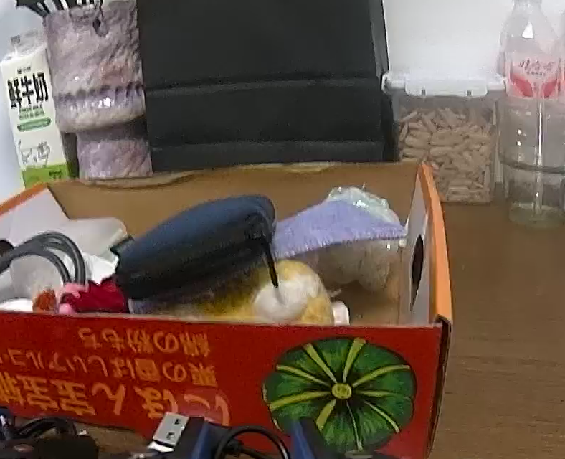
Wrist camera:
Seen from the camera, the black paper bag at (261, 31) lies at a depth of 0.511 m.
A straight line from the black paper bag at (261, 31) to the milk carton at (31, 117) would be 0.335 m long.
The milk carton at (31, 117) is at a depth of 0.640 m.
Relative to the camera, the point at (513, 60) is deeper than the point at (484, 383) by 0.242 m.
